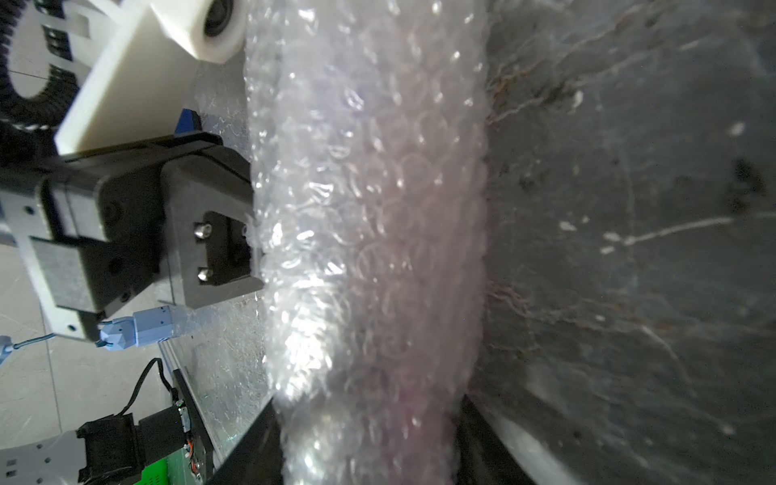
The distance from the gripper fingertips to the bubble wrap at (365, 76) is what? Tell me briefly.
=> My estimate: 9.1 centimetres.
